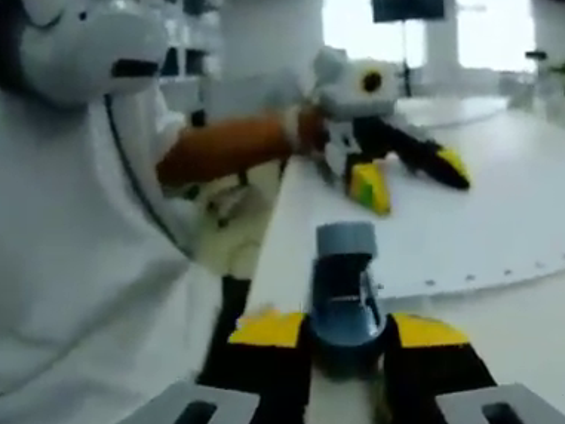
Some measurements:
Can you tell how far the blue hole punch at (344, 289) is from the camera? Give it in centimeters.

12 centimeters.

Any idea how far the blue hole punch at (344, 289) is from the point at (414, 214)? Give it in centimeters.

14 centimeters.

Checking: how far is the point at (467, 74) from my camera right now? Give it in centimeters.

363 centimeters.

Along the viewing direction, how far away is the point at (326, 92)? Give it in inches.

12 inches.

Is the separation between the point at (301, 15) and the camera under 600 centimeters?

Yes.

